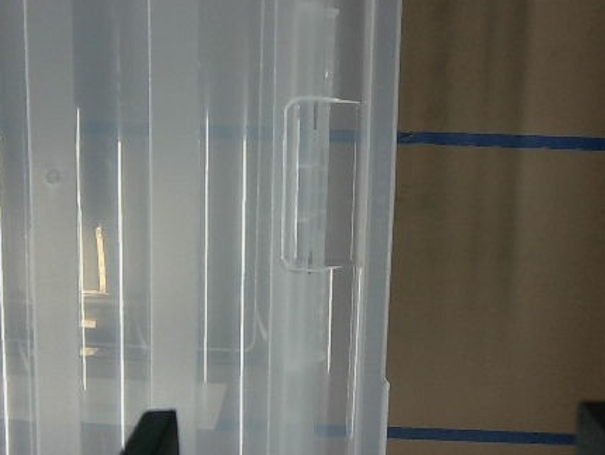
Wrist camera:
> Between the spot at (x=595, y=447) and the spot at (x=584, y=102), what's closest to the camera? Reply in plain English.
The spot at (x=595, y=447) and the spot at (x=584, y=102) differ in depth, and the closer of them is the spot at (x=595, y=447).
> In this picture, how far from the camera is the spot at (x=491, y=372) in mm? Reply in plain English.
From the lens, the spot at (x=491, y=372) is about 522 millimetres away.
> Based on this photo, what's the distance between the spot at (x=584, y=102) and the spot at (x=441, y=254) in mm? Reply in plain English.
The distance of the spot at (x=584, y=102) from the spot at (x=441, y=254) is about 156 millimetres.
